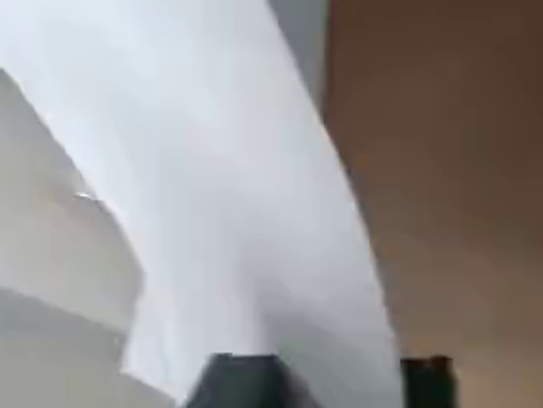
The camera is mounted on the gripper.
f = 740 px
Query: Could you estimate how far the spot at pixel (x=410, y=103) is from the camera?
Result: The spot at pixel (x=410, y=103) sits about 27.2 cm away.
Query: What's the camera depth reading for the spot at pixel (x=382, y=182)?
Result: That's 30.1 cm.
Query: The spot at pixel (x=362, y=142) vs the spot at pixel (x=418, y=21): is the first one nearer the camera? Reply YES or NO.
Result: NO.
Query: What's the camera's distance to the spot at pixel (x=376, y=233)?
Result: 32.0 cm, roughly.
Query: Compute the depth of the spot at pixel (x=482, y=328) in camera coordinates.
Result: The camera is 32.8 cm from the spot at pixel (x=482, y=328).
